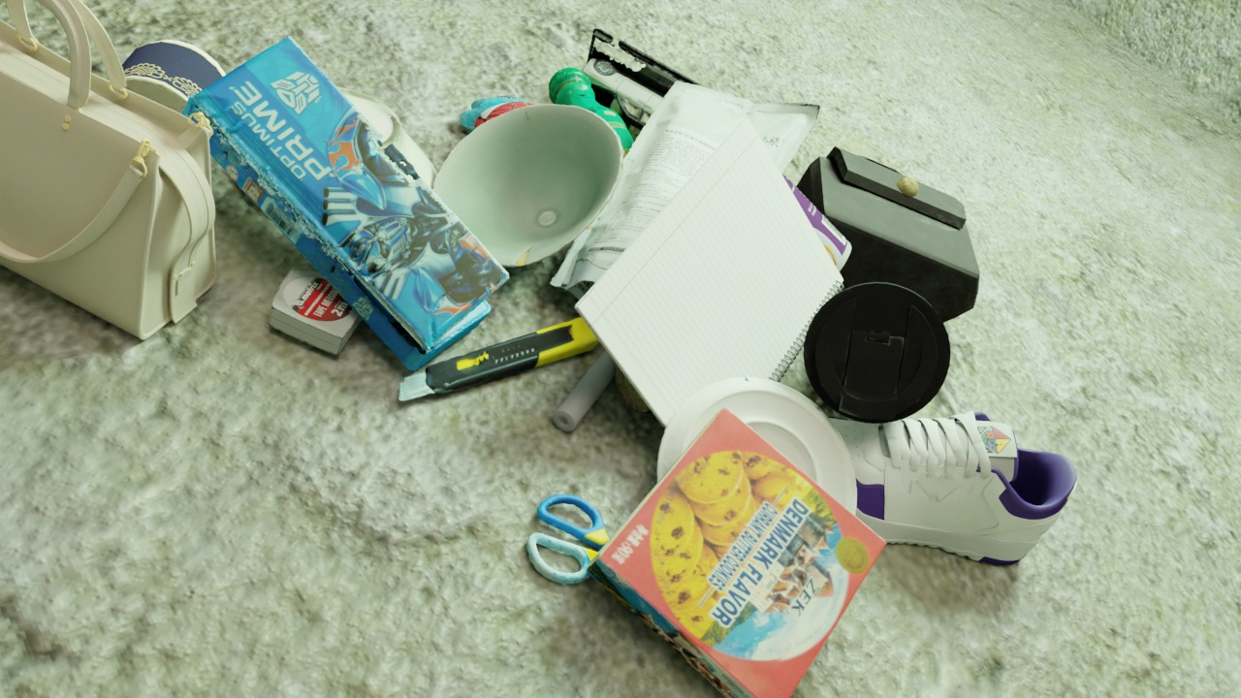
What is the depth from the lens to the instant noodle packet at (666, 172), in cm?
77.8
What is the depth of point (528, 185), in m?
0.75
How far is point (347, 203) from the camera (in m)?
0.60
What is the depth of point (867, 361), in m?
0.70
